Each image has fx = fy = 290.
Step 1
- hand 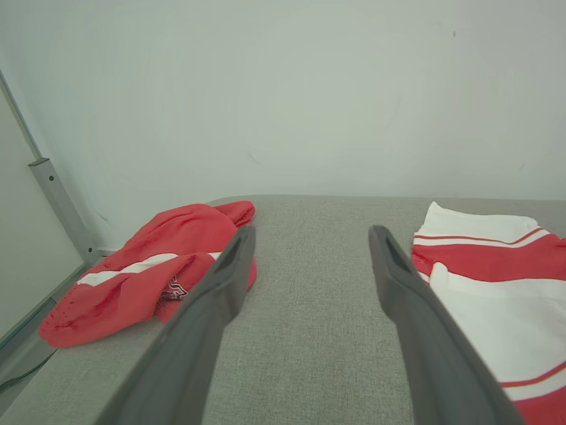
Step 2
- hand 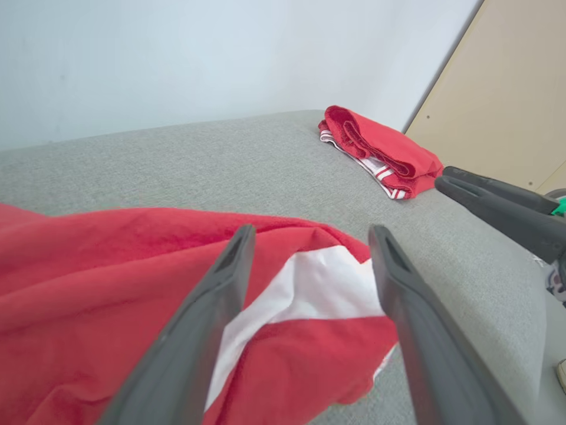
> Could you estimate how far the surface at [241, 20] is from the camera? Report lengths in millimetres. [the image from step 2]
Approx. 460 mm
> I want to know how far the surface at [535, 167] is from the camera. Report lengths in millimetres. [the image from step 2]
Approx. 800 mm
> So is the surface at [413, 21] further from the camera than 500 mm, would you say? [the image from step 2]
Yes
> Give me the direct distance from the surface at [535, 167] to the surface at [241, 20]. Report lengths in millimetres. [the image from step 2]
Approx. 923 mm
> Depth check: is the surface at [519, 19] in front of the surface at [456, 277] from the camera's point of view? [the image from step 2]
No
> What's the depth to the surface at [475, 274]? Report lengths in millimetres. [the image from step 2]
Approx. 282 mm
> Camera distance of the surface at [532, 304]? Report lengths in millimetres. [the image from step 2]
Approx. 269 mm
